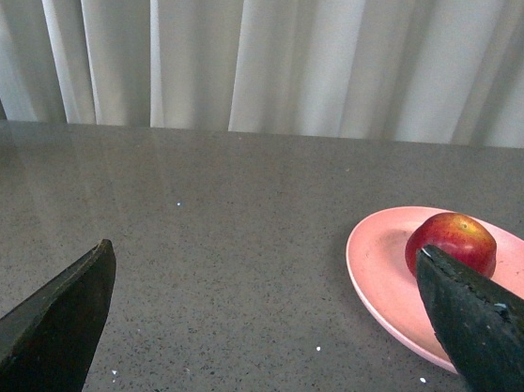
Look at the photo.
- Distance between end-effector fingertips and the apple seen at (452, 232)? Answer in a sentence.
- The apple seen at (452, 232) sits 33.5 cm from the gripper's fingertips.
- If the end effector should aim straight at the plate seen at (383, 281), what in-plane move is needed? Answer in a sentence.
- The alignment correction needed for the plate seen at (383, 281) in the tool frame is 15.9 cm right and 22.7 cm down.
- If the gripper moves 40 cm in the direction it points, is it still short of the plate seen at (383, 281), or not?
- nope
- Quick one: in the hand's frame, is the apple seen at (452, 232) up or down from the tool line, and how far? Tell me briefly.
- It's 15.7 cm down.
